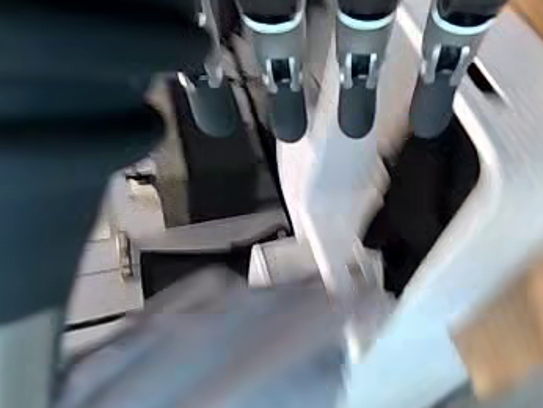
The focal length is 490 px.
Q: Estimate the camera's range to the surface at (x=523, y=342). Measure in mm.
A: 490 mm
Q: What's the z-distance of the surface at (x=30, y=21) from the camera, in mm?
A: 52 mm
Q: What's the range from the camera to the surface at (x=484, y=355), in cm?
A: 54.6 cm
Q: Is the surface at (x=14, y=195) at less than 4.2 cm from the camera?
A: No
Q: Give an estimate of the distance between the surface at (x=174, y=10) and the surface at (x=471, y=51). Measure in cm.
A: 8.9 cm
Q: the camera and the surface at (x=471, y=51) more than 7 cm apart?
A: Yes
